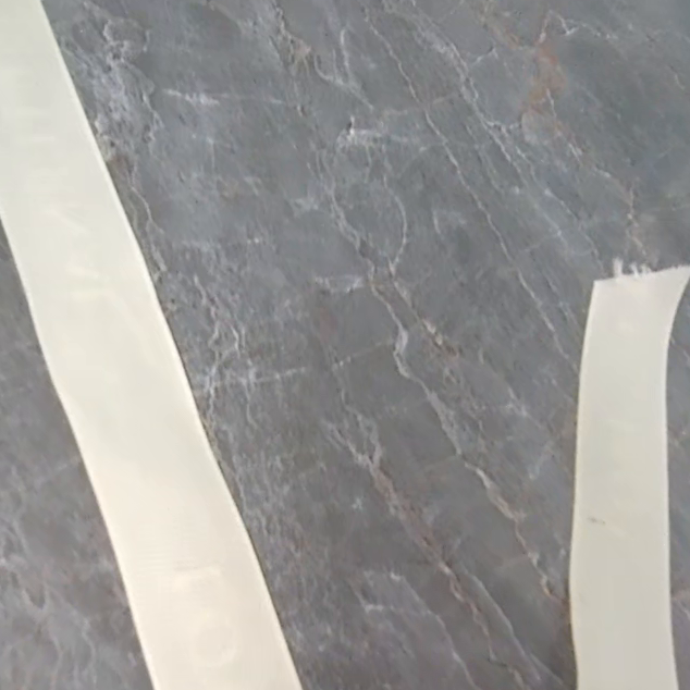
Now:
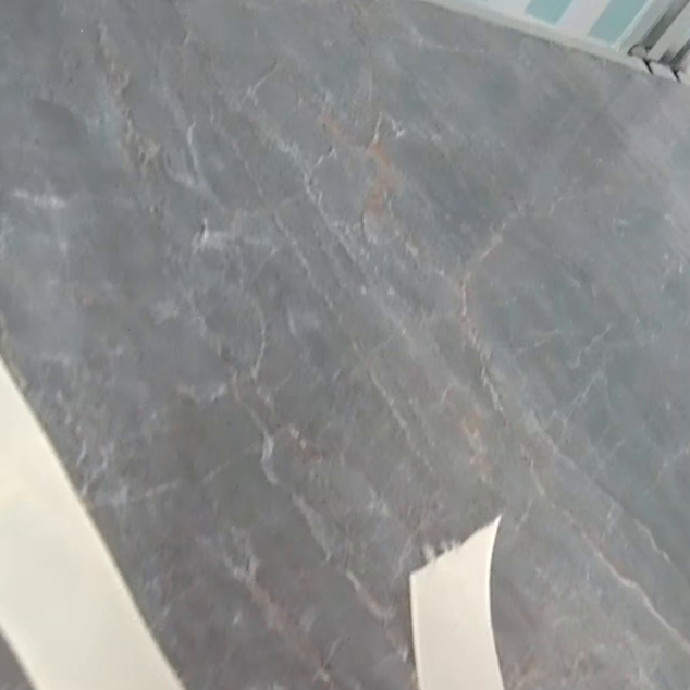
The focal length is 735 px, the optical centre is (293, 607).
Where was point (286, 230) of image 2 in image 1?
[437, 129]
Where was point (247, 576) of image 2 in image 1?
[371, 463]
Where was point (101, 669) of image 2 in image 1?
[219, 536]
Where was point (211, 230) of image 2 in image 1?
[358, 128]
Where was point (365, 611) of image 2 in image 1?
[494, 509]
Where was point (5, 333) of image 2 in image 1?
[150, 220]
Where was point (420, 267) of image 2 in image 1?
[583, 168]
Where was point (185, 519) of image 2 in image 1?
[312, 404]
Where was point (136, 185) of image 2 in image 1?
[285, 84]
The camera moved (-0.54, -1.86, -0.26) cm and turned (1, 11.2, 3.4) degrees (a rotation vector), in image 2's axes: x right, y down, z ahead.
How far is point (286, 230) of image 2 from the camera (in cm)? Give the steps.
In image 1: (437, 129)
Lens distortion: small, but non-square pixels can throw off triangulation
Depth by eye ~ 19.9 cm
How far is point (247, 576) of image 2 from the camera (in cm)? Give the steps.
In image 1: (371, 463)
Lens distortion: small, but non-square pixels can throw off triangulation
Depth by eye ~ 15.2 cm
